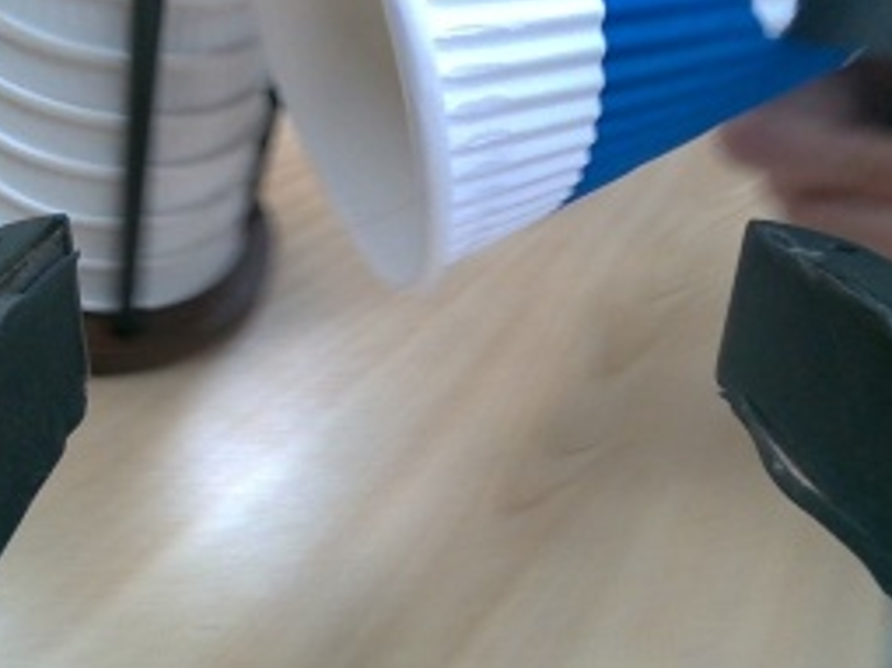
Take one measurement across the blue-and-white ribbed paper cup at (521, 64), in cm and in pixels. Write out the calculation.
Physical span ≈ 8.4 cm
Edge pixels: (274, 64), (837, 64)
Span in pixels = 837 − 274 = 563 px
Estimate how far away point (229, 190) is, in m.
0.206
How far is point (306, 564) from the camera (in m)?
0.181
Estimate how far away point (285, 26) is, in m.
0.129
